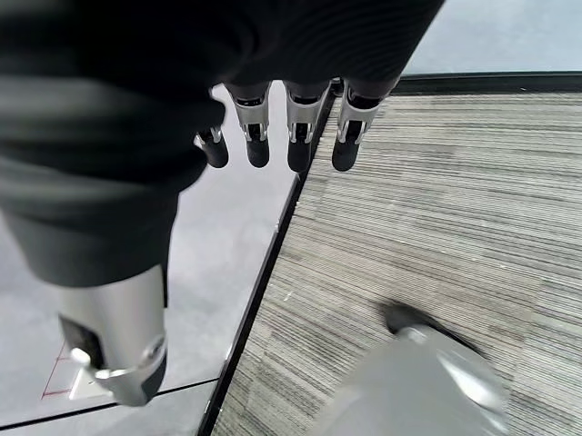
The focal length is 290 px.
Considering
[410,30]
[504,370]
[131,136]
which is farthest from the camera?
[504,370]

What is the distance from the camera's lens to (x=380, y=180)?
726 mm

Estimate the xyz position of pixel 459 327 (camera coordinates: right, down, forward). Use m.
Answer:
(0.349, 0.183, 0.553)

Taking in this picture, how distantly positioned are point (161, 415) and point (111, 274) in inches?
27.43

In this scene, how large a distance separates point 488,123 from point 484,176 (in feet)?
0.427

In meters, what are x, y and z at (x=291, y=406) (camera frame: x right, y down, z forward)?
(0.035, 0.399, 0.662)

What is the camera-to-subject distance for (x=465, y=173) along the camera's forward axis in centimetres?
63.6

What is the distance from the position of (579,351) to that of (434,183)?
0.386m

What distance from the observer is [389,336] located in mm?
608

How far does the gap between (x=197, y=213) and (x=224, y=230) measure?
0.082 m

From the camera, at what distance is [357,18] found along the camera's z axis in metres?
0.078

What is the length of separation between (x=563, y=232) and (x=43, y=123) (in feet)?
2.395

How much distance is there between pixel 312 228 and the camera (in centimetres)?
77.9

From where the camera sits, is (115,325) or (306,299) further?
(306,299)

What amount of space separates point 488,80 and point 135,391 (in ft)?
2.676

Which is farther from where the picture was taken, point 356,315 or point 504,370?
point 356,315

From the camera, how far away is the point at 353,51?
88 mm

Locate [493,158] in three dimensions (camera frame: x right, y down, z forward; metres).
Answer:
(0.461, -0.154, 0.617)

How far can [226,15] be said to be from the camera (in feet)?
0.198

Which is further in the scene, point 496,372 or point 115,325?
point 496,372

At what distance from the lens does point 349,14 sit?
0.249 feet

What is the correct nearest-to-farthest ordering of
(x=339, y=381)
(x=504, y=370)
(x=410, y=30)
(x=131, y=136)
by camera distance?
(x=131, y=136) → (x=410, y=30) → (x=504, y=370) → (x=339, y=381)

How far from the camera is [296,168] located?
0.615 ft
